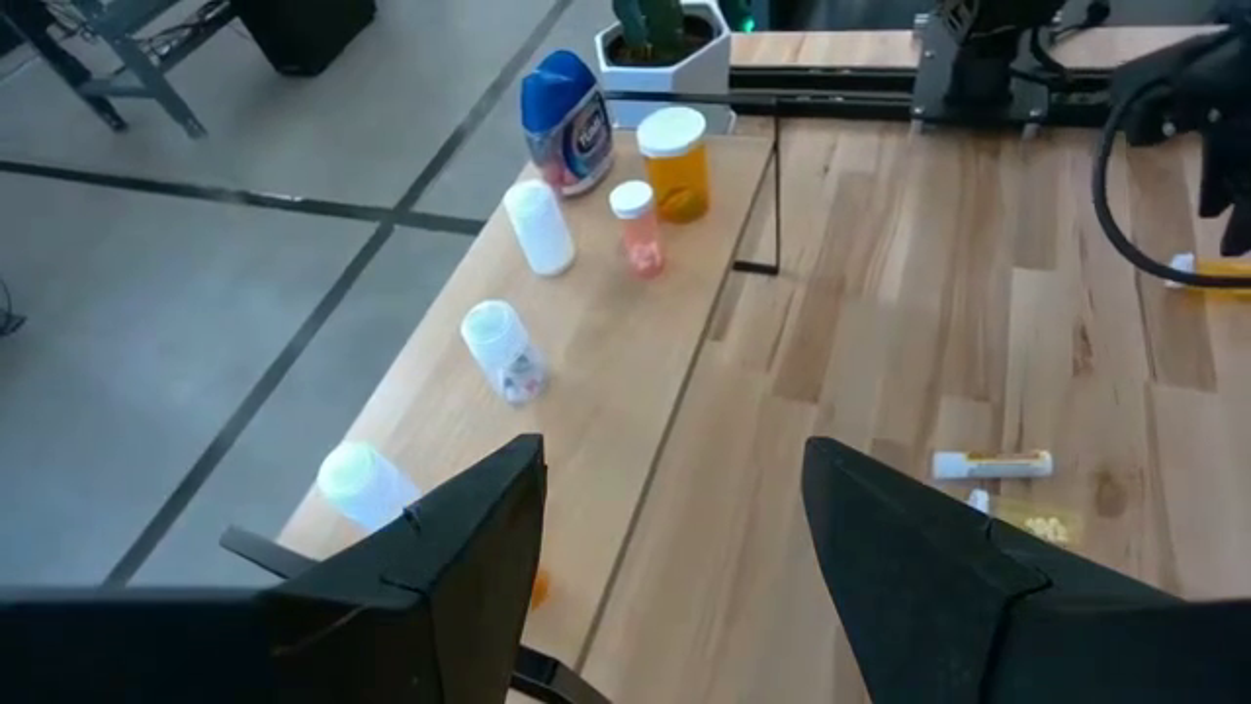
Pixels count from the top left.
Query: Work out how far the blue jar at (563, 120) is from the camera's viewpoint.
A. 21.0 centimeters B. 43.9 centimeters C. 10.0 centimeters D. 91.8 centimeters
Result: B
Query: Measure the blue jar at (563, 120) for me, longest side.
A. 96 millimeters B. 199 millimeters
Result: A
